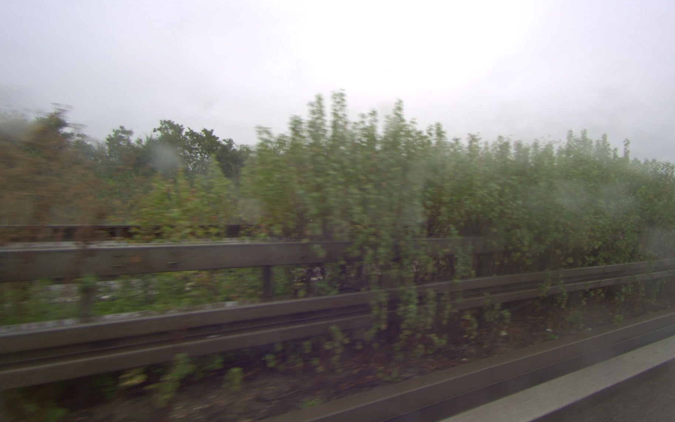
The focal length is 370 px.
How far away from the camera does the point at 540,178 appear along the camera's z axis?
13.6 ft

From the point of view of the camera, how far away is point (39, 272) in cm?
216

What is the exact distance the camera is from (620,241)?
5.40 m

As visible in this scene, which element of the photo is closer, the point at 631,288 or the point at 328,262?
the point at 328,262

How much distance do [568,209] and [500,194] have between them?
125 cm

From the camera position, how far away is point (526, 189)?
4.38 meters

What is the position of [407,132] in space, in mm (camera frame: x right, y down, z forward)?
(664, -715, 3464)

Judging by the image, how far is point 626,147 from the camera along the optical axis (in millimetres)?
5877

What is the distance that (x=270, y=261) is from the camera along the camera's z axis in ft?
9.63

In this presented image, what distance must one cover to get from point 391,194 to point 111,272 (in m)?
2.18

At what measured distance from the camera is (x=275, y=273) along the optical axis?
3.87 metres

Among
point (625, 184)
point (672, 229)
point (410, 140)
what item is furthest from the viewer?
point (672, 229)

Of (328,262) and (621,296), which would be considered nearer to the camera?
(328,262)

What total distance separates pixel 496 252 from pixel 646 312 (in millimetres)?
3032

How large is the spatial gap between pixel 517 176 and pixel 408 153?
62.4 inches

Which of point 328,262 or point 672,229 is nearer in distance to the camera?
point 328,262

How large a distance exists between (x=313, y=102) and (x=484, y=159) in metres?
2.33

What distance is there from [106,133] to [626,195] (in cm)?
2774

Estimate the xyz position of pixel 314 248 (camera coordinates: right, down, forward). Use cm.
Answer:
(-19, 31, 309)

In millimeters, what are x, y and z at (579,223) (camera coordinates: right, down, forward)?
(2878, 146, 4324)

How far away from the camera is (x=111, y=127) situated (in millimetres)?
24916

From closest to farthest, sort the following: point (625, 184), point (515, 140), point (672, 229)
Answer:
point (515, 140) → point (625, 184) → point (672, 229)

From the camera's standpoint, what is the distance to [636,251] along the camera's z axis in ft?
19.6
